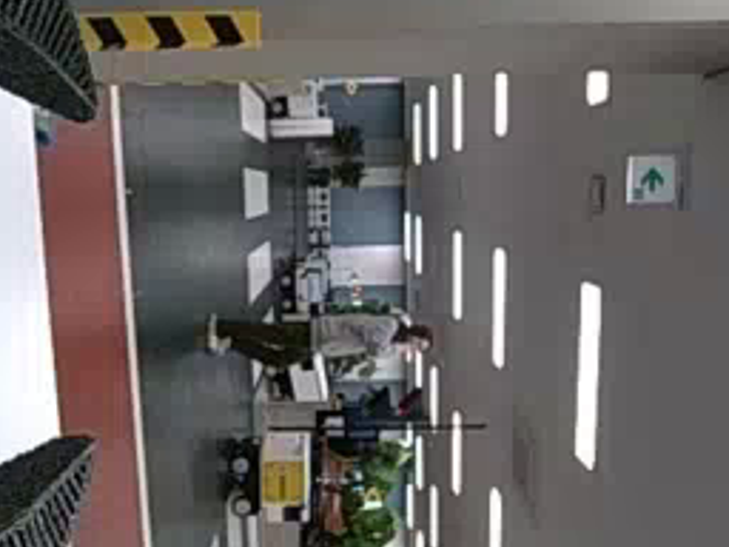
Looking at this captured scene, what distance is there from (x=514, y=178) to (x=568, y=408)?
2344 millimetres

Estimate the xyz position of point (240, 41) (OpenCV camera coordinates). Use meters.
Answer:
(-0.402, -0.751, 1.981)

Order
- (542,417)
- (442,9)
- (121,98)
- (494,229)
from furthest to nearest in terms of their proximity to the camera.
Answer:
(494,229) → (542,417) → (121,98) → (442,9)

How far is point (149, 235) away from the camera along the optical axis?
11.537 ft

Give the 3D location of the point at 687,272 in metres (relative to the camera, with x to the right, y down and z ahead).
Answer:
(1.547, -0.007, 3.000)

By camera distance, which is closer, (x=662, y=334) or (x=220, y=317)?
(x=662, y=334)

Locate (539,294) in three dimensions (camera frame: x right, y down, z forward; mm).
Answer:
(1490, 183, 5322)

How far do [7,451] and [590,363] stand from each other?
412.0 cm

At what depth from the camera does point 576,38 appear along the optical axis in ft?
7.02

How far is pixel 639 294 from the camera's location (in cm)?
350.4

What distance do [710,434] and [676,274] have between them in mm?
777

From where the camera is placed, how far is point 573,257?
4.51 metres

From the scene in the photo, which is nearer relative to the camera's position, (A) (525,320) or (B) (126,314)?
(B) (126,314)

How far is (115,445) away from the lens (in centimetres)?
296.5

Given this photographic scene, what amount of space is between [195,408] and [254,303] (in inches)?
102.89

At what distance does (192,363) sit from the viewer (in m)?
4.29

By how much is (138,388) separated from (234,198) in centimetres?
308.6

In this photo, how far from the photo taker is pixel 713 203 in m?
2.78

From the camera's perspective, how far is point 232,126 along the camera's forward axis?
6.02m

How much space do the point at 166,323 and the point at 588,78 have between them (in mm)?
3178

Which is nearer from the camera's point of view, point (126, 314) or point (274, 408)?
point (126, 314)

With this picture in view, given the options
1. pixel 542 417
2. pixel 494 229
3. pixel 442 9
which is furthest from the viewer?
pixel 494 229

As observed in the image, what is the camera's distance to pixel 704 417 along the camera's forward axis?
113.43 inches
